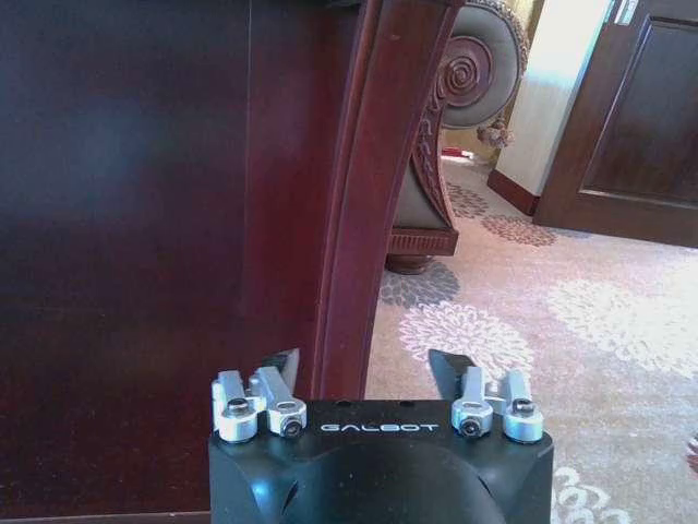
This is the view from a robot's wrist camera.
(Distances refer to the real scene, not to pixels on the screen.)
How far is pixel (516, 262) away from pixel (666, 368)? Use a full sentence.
Between pixel (516, 262) and pixel (666, 368), the distance is 53 centimeters.

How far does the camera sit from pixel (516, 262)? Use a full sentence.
Pixel (516, 262) is at a depth of 148 centimeters.

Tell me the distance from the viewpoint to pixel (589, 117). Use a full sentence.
Along the camera's viewing axis, pixel (589, 117) is 161 centimeters out.

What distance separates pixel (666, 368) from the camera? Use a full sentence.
Judging by eye, pixel (666, 368) is 109 centimeters from the camera.

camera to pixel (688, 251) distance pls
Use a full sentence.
Pixel (688, 251) has a depth from the camera of 180 centimeters.

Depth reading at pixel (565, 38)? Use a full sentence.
Pixel (565, 38) has a depth from the camera of 172 centimeters.

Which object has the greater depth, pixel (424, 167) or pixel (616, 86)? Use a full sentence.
Of pixel (424, 167) and pixel (616, 86), the one farther from the camera is pixel (616, 86).

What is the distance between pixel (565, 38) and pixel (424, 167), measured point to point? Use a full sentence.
In the real scene, pixel (565, 38) and pixel (424, 167) are separated by 113 centimeters, point to point.

